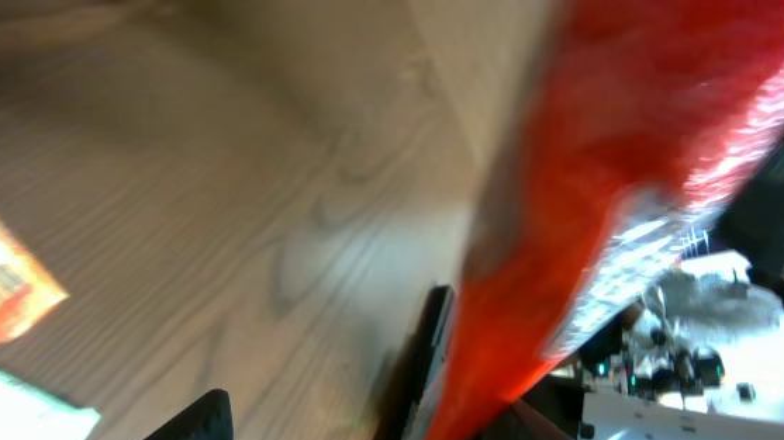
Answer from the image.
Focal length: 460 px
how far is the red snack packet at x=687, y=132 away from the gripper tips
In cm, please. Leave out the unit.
7.7
